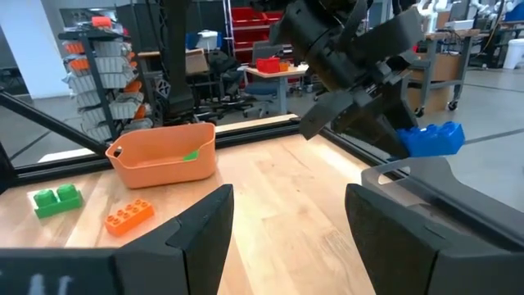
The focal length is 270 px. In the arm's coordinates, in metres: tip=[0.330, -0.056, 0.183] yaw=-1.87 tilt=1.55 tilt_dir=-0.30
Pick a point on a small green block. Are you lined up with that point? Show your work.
Small green block: at (193, 155)
Where the gripper would land if lowered straight down: below the image
Error right in the image ≈ -0.160 m
Error up in the image ≈ 0.385 m
Image right, in the arm's axes = (cos(yaw), sin(yaw)) = (cos(-1.87), sin(-1.87)) = (-0.295, -0.956)
Image up, in the arm's axes = (-sin(yaw), cos(yaw)) = (0.956, -0.295)
Move = error right × image right + error up × image up = -0.160 × (-0.295, -0.956) + 0.385 × (0.956, -0.295) = (0.415, 0.039) m
Target = tip + move = (0.330, -0.056) + (0.415, 0.039) = (0.745, -0.017) m
Distance to move = √(0.415² + 0.039²) = 0.417 m
Lined up (within 0.02 m)? 0.417 ≥ 0.02, so no
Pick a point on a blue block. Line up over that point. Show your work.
Blue block: at (434, 140)
Where the gripper would land if lowered straight down: below the image
Error right in the image ≈ 0.150 m
Error up in the image ≈ 0.145 m
Image right, in the arm's axes = (cos(yaw), sin(yaw)) = (cos(-1.87), sin(-1.87)) = (-0.295, -0.956)
Image up, in the arm's axes = (-sin(yaw), cos(yaw)) = (0.956, -0.295)
Move = error right × image right + error up × image up = 0.150 × (-0.295, -0.956) + 0.145 × (0.956, -0.295) = (0.094, -0.186) m
Target = tip + move = (0.330, -0.056) + (0.094, -0.186) = (0.424, -0.242) m
Distance to move = √(0.094² + (-0.186)²) = 0.208 m
Lined up to begin with (within 0.02 m)? 0.208 ≥ 0.02, so no
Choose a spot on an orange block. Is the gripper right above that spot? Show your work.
Orange block: at (129, 216)
Where the gripper would land if lowered straight down: below the image
Error right in the image ≈ -0.228 m
Error up in the image ≈ 0.240 m
Image right, in the arm's axes = (cos(yaw), sin(yaw)) = (cos(-1.87), sin(-1.87)) = (-0.295, -0.956)
Image up, in the arm's axes = (-sin(yaw), cos(yaw)) = (0.956, -0.295)
Move = error right × image right + error up × image up = -0.228 × (-0.295, -0.956) + 0.240 × (0.956, -0.295) = (0.297, 0.147) m
Target = tip + move = (0.330, -0.056) + (0.297, 0.147) = (0.627, 0.091) m
Distance to move = √(0.297² + 0.147²) = 0.331 m
Lined up (within 0.02 m)? 0.331 ≥ 0.02, so no
